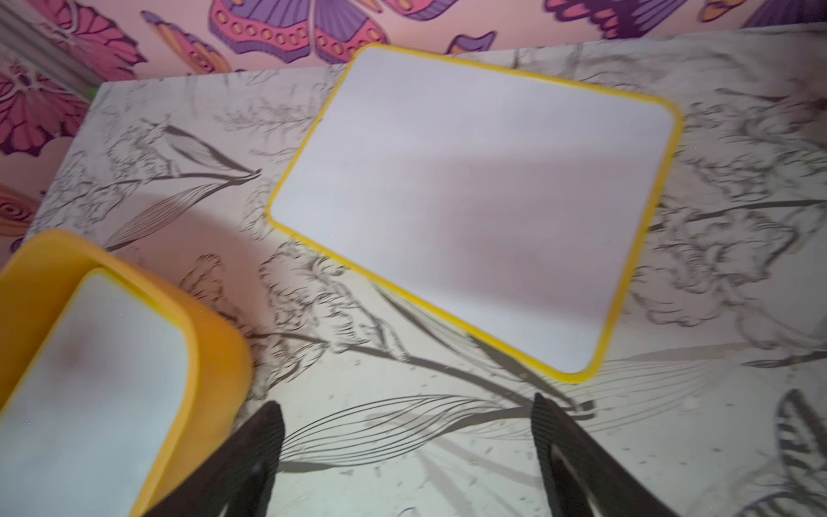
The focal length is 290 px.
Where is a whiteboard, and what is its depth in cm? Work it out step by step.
Pixel: (472, 180)
Edges: (316, 125), (632, 248)
Span in pixels = √((632 − 316)² + (248 − 125)²) = 339 px
True span ≈ 29.7 cm
Depth = focal length × true span ÷ span in pixels = 290 × 29.7 ÷ 339 = 25.4 cm
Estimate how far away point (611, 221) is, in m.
0.209
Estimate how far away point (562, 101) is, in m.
0.245
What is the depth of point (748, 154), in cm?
19.9
